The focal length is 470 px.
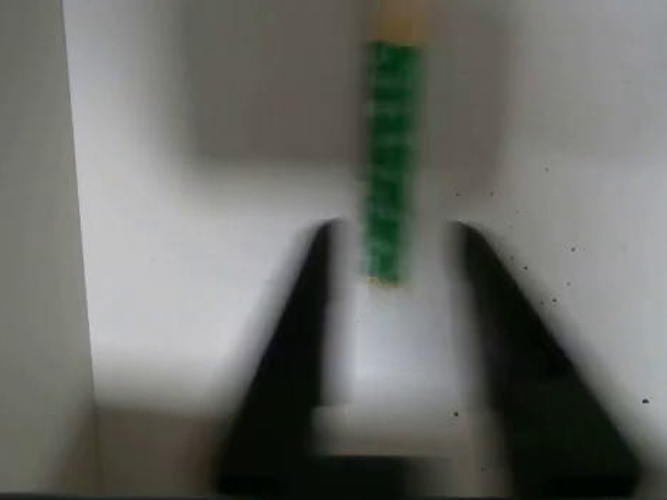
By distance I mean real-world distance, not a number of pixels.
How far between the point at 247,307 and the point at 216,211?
37 millimetres

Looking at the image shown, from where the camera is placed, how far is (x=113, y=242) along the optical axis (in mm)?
167

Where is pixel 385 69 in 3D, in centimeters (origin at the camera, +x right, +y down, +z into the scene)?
(1.6, -5.3, 13.7)

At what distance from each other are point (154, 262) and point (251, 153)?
2.10 inches

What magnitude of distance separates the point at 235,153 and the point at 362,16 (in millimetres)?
56

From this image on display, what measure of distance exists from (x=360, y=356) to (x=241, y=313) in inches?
1.84

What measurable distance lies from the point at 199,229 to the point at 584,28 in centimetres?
13.3

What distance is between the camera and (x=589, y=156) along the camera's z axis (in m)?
0.141

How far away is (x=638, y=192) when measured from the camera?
5.67 inches

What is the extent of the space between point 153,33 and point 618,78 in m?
0.137

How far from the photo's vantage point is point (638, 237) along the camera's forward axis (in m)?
0.150

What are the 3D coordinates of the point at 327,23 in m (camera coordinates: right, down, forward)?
(-0.001, -0.065, 0.134)

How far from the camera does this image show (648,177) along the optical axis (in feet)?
0.465

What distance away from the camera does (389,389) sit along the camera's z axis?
0.593 feet

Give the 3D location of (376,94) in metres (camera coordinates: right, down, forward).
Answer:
(0.013, -0.047, 0.140)

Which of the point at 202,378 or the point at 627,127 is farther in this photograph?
the point at 202,378

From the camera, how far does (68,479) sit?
0.190 meters

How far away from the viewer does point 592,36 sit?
0.127 m

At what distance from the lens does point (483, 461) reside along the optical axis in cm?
18.5
